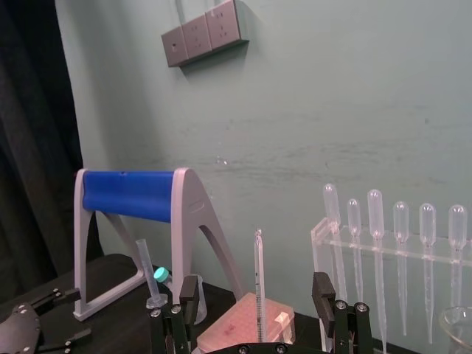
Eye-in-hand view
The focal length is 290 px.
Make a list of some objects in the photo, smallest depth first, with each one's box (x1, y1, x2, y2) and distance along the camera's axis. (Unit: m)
- clear plastic pipette: [448, 205, 468, 307], 0.261 m
- clear plastic pipette: [420, 204, 436, 344], 0.274 m
- clear plastic pipette: [393, 201, 409, 336], 0.288 m
- clear plastic pipette: [367, 190, 386, 354], 0.302 m
- clear plastic pipette: [347, 199, 364, 302], 0.319 m
- clear plastic pipette: [323, 184, 347, 301], 0.322 m
- clear pipette rack: [310, 218, 472, 354], 0.342 m
- blue and white stand: [74, 168, 243, 321], 0.366 m
- tube with teal cap: [153, 267, 207, 324], 0.458 m
- grey wall socket: [162, 0, 249, 67], 0.666 m
- black curtain: [0, 0, 83, 303], 0.819 m

